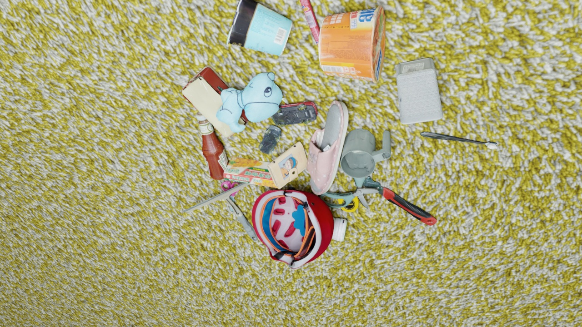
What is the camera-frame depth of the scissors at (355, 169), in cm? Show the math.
Edges: (324, 193), (382, 193)
Physical span across the view ~ 15.6 cm
Span in the image = 382 - 324 = 58 px
Focal length ~ 420 px
Depth = focal length * physical span / span in the image = 420 * 15.6 / 58 = 113.0 cm
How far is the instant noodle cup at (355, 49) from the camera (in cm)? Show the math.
Edges: (375, 8), (375, 82)
Physical span across the view ~ 15.2 cm
Span in the image = 82 - 8 = 74 px
Depth = focal length * physical span / span in the image = 420 * 15.2 / 74 = 86.3 cm
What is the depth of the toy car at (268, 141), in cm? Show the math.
Edges: (277, 126), (263, 153)
Physical span across the view ~ 7.9 cm
Span in the image = sqrt((277 - 263)**2 + (153 - 126)**2) = 30 px
Depth = focal length * physical span / span in the image = 420 * 7.9 / 30 = 110.6 cm
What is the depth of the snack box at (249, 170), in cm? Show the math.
Edges: (223, 175), (275, 184)
Physical span across the view ~ 14.5 cm
Span in the image = sqrt((275 - 223)**2 + (184 - 175)**2) = 53 px
Depth = focal length * physical span / span in the image = 420 * 14.5 / 53 = 114.9 cm
